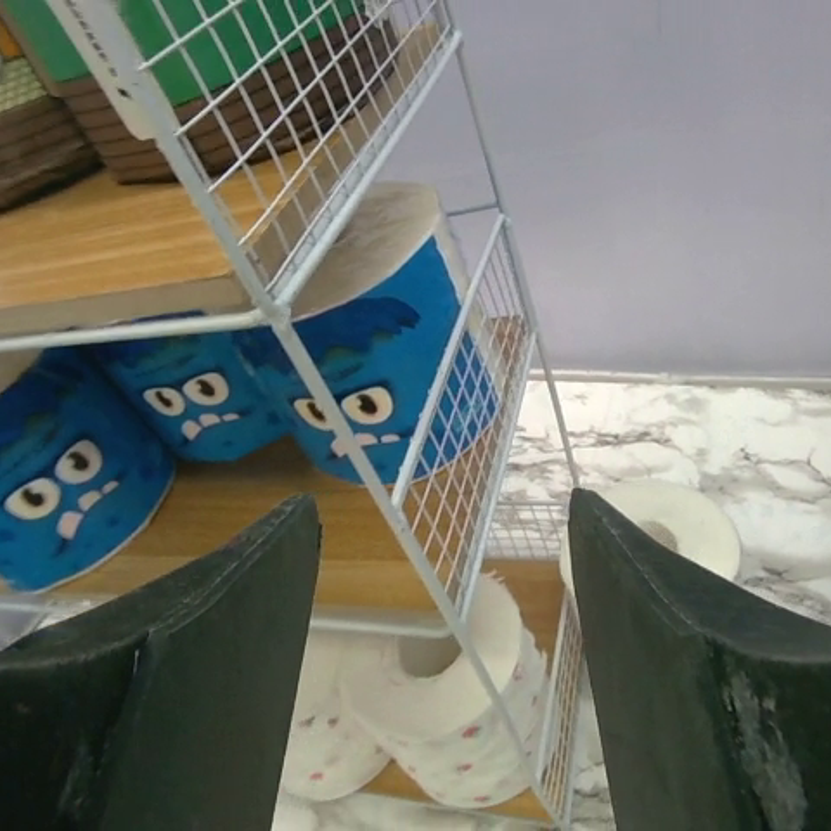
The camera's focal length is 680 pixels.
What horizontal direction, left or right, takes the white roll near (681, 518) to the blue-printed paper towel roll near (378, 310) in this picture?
Left.
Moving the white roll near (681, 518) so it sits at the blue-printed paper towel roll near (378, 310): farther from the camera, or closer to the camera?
Closer.
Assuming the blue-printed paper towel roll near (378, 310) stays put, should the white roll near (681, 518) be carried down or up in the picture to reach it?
Up.
